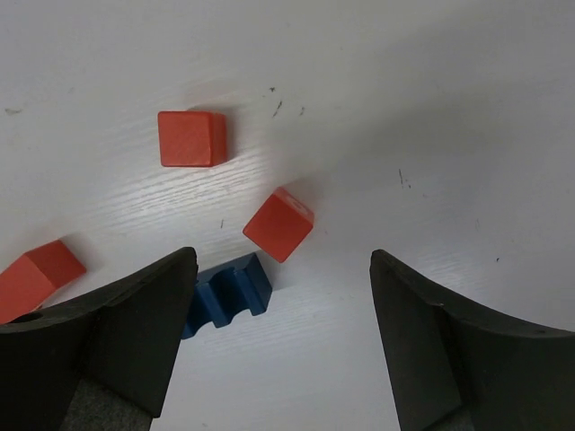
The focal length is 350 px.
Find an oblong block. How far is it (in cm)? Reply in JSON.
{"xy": [37, 274], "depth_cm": 21.5}
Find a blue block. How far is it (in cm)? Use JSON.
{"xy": [229, 289], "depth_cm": 21.8}
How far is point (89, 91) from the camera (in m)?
0.216
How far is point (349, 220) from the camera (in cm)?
22.1
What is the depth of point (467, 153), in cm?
20.6
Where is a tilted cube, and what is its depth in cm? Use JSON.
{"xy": [278, 224], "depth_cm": 19.6}
